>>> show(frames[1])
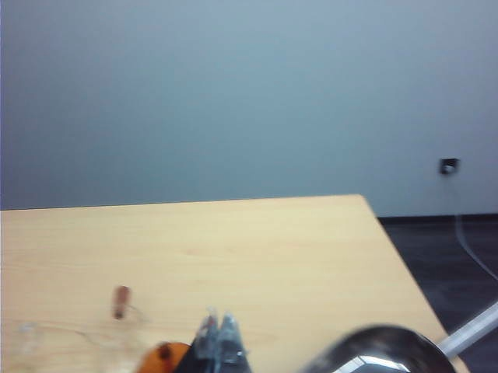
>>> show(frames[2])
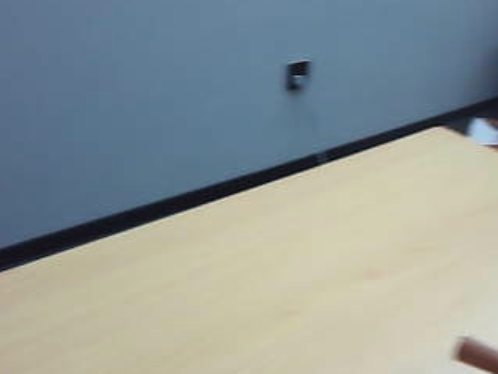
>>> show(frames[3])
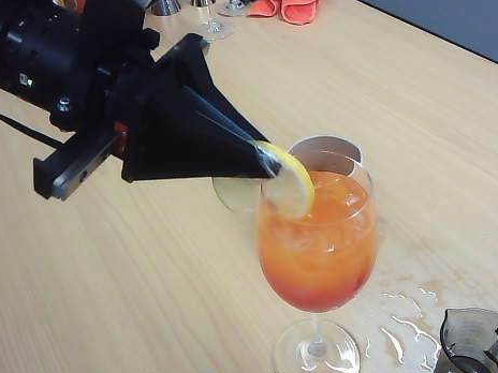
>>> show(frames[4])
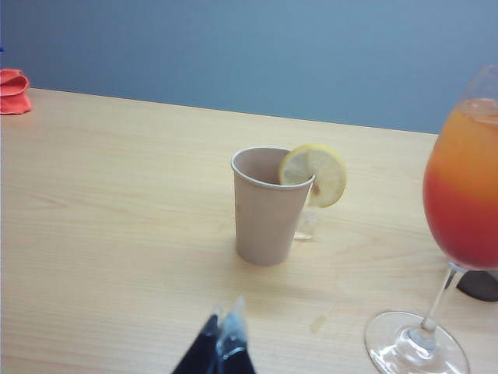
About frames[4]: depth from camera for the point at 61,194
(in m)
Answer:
0.40 meters.
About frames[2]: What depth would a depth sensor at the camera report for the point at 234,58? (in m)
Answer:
2.13 meters.
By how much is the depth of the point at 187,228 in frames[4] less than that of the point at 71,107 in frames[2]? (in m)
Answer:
1.50 meters.
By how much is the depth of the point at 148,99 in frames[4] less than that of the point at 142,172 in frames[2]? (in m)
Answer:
1.38 meters.
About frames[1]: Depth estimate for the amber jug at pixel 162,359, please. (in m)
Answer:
0.34 meters.
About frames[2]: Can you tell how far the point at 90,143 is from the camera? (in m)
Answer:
1.94 meters.
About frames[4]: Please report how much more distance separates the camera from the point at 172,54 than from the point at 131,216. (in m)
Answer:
0.28 meters.
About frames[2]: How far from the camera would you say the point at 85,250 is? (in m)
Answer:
0.66 meters.
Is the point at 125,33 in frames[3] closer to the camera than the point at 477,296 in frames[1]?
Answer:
Yes.
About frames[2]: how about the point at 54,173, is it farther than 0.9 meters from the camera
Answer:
Yes.
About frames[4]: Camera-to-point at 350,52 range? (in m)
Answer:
0.63 meters.
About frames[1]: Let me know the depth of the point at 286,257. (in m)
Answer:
0.58 meters.
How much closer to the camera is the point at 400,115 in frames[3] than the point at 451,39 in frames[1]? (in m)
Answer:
0.97 meters.
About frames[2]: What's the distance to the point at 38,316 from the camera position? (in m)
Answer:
0.57 meters.
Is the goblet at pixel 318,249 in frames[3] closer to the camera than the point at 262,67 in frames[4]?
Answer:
Yes.
